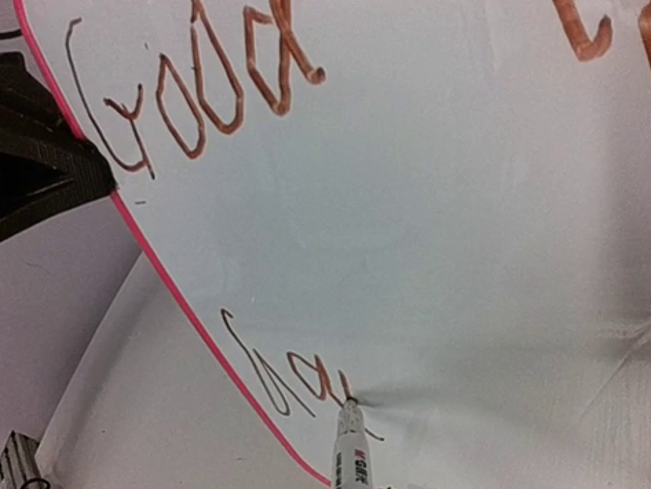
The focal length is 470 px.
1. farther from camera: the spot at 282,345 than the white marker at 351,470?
Yes
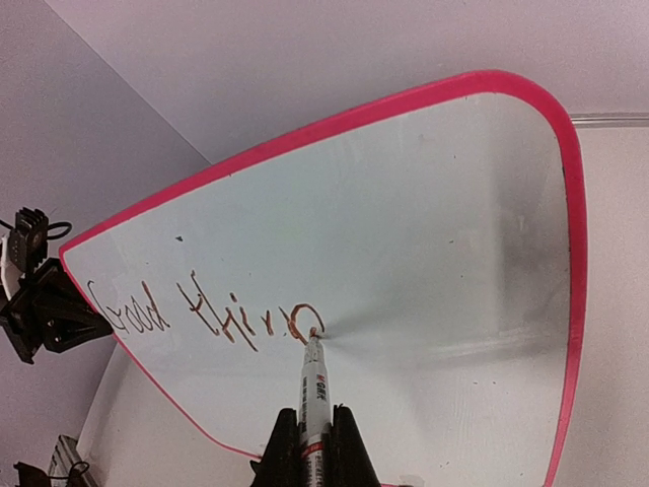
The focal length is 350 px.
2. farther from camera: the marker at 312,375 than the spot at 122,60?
No
